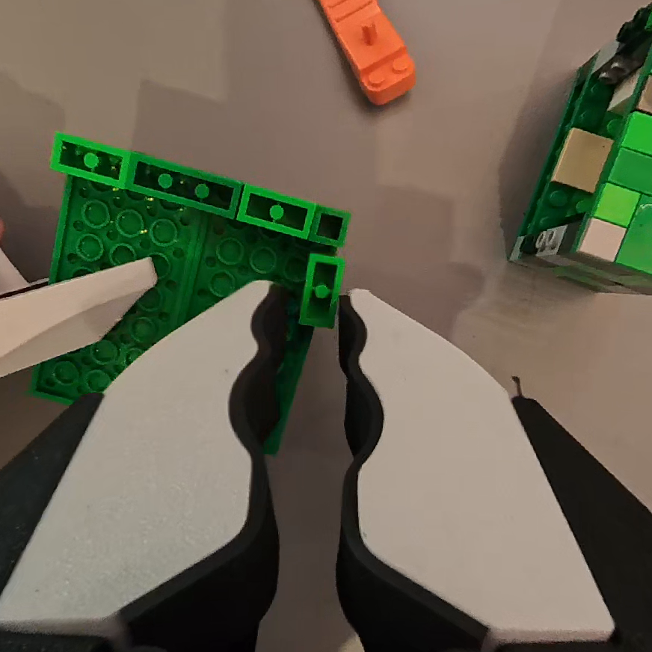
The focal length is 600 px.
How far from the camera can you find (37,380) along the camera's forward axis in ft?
0.486

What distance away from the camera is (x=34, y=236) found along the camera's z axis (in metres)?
0.206

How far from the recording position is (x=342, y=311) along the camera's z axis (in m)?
0.118

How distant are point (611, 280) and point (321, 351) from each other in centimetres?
9.1

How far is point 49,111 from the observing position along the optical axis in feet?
0.664

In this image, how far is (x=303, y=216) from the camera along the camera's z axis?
0.137 m

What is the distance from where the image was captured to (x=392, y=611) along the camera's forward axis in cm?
6.8

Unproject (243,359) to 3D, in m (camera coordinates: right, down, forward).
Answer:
(-0.014, 0.006, 0.101)

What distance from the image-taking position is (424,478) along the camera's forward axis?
8.0 centimetres

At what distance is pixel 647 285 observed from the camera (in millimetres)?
152

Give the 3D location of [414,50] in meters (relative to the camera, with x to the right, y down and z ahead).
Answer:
(0.028, -0.088, 0.196)

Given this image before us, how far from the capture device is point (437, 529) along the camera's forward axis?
73mm

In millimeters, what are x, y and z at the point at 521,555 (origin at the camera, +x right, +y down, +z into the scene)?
(23, 27, 70)

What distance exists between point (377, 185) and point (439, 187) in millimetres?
20
